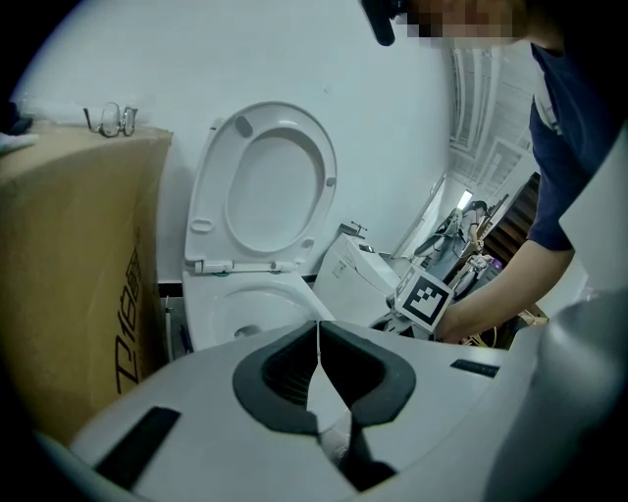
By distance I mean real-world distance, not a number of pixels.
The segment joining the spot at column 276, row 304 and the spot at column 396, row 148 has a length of 1.276 m.
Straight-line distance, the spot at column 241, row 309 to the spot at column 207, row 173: 0.368 m.
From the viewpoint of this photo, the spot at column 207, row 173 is 0.208 m away.
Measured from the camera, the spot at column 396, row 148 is 0.896 m away.
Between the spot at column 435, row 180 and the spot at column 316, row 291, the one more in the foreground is the spot at column 316, row 291.
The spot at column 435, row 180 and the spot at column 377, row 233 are 1.803 m apart.
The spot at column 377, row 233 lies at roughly 1.593 m from the camera.
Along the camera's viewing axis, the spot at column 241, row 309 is 0.402 m out.
